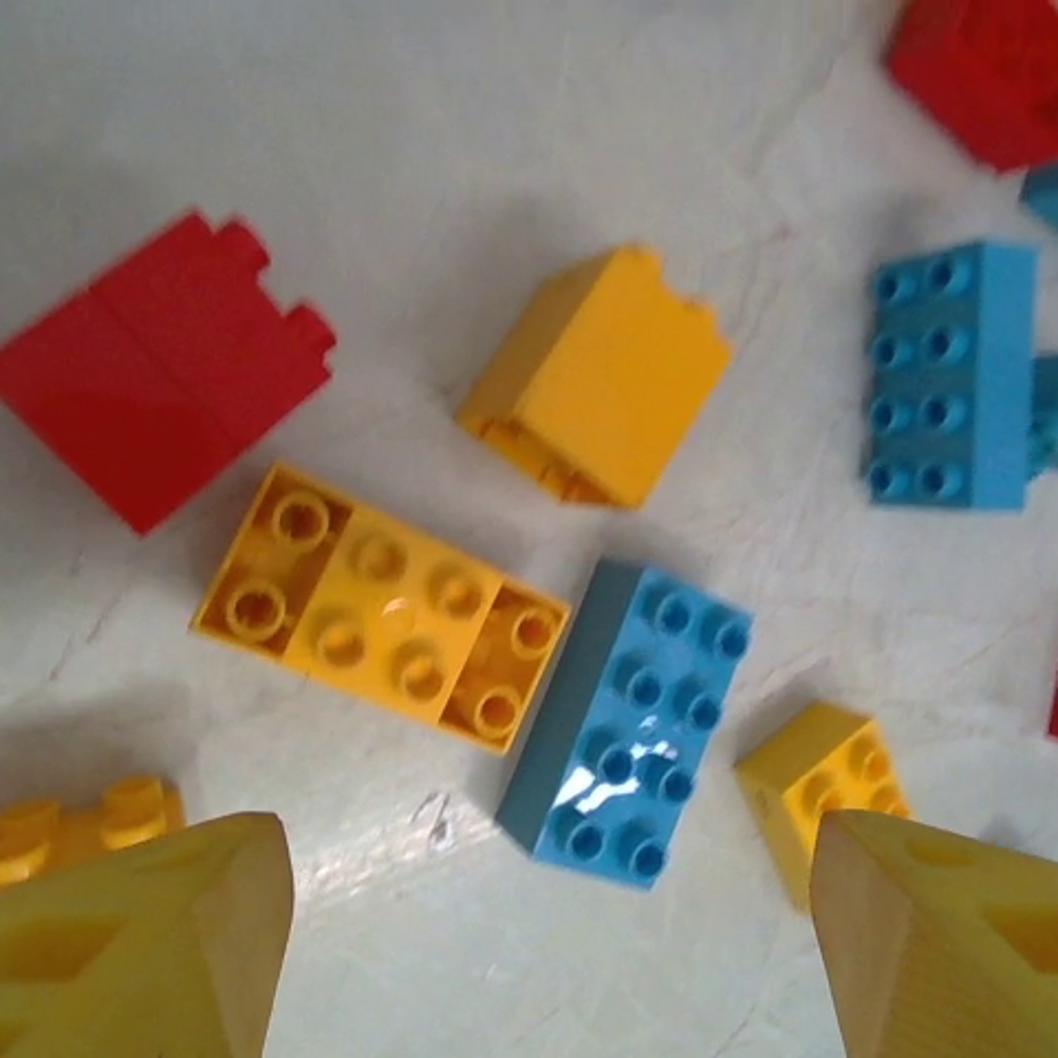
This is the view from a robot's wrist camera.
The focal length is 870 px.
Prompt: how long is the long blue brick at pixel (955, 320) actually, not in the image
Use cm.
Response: 6.0 centimeters

